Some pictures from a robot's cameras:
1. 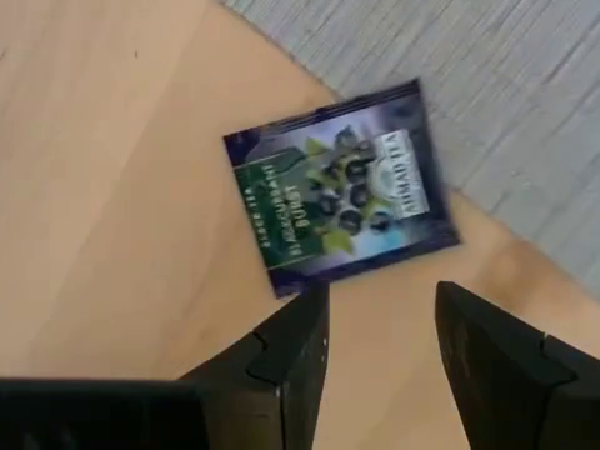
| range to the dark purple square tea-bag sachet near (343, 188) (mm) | 156 |
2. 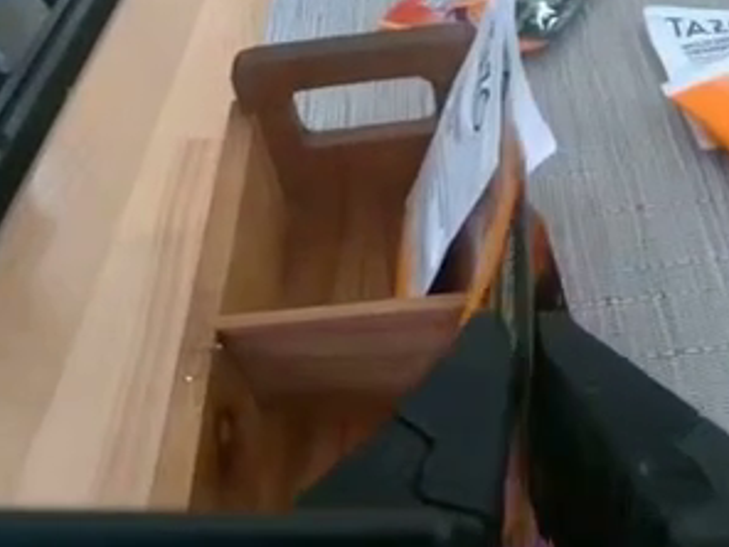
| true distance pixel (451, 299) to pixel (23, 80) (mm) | 260 |
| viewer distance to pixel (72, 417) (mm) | 235 |
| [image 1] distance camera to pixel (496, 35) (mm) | 147 |
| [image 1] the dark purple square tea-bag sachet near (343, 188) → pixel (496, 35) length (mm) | 82 |
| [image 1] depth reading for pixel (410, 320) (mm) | 163 |
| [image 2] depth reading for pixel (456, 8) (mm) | 327 |
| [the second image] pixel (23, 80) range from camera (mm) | 353 |
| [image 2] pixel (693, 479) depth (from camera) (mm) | 62 |
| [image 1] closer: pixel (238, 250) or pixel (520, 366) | pixel (520, 366) |
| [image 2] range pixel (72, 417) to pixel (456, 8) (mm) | 214 |
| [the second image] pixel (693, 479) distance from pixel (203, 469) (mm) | 119 |
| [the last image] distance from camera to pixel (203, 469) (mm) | 164 |
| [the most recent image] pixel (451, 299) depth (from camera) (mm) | 173 |
